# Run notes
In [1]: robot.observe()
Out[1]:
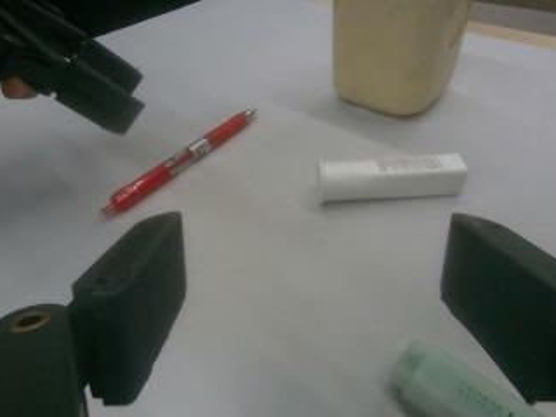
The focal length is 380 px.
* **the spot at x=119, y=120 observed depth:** 20.9 cm
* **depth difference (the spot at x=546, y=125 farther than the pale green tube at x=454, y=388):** 14.2 cm
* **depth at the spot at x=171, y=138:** 30.8 cm
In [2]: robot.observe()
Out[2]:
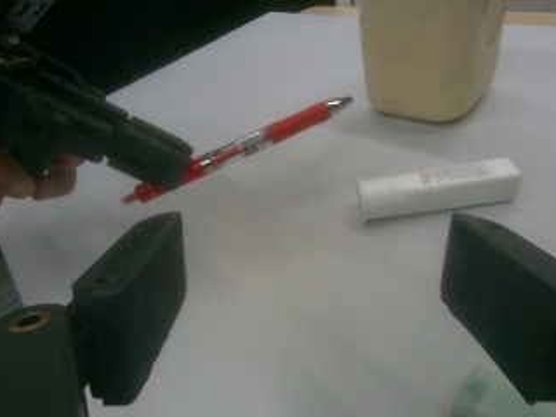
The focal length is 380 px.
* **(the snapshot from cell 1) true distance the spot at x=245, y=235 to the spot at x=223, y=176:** 6.1 cm
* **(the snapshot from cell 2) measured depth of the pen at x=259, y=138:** 21.7 cm
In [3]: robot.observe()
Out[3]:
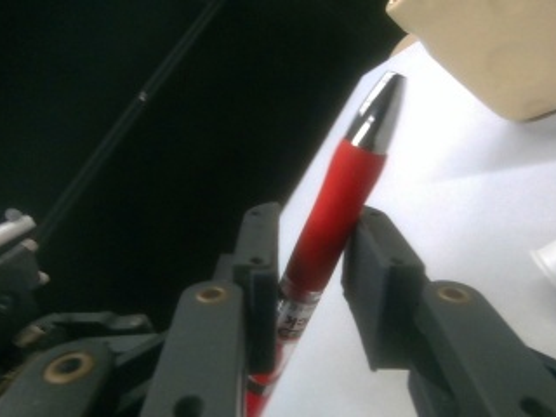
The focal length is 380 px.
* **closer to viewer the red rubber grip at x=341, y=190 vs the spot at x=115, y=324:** the red rubber grip at x=341, y=190
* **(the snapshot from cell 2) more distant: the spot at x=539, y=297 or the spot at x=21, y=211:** the spot at x=21, y=211
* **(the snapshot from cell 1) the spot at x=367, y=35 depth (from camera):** 26.9 cm
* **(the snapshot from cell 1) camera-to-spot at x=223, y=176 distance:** 26.8 cm
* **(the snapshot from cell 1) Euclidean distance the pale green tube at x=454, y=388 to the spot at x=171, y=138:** 25.9 cm
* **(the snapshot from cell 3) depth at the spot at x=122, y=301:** 120.4 cm
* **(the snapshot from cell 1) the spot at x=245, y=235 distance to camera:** 22.5 cm
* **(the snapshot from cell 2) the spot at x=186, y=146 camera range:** 22.0 cm
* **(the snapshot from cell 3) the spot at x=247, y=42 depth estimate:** 133.4 cm
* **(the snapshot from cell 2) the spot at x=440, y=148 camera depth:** 27.1 cm
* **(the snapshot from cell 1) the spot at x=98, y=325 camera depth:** 6.5 cm
